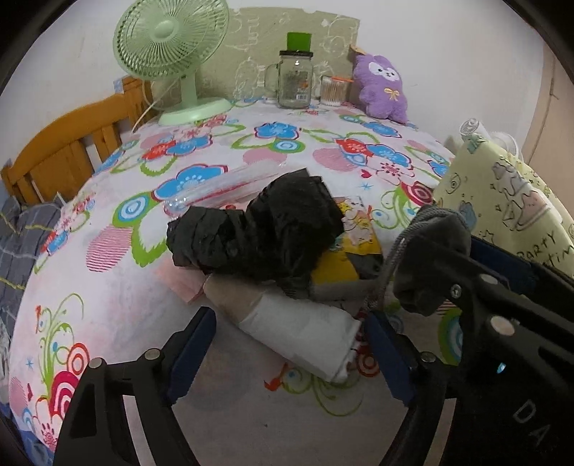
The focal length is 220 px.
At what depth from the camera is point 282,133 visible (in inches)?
11.86

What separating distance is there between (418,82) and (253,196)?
704 millimetres

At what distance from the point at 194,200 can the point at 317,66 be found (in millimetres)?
546

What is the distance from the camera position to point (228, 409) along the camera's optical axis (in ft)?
0.290

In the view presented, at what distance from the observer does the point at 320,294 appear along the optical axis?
12.1 cm

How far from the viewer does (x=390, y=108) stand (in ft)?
1.327

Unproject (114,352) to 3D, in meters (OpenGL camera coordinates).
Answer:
(-0.112, -0.065, -0.097)

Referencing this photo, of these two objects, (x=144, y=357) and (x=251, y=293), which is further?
(x=251, y=293)

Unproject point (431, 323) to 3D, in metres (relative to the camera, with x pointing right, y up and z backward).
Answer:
(0.097, -0.050, -0.122)

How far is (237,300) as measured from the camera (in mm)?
118

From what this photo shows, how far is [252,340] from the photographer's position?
11.5 centimetres

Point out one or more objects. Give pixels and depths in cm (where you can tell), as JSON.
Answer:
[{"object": "glass jar", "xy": [295, 81]}, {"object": "cotton swab pot", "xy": [332, 91], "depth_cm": 43.2}, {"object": "white cloth roll", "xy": [305, 330], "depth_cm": 10.6}, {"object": "yellow cartoon packet", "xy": [355, 244], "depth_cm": 13.0}, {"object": "green fan", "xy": [172, 50]}, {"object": "crumpled black bag", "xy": [258, 233], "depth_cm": 11.1}]

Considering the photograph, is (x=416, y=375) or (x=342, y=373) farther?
(x=342, y=373)

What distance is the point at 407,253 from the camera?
0.304 ft

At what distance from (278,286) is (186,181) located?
167 millimetres

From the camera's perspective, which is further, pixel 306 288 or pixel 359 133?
pixel 359 133

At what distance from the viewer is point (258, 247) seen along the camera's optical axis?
4.37 inches

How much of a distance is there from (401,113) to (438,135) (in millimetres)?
355
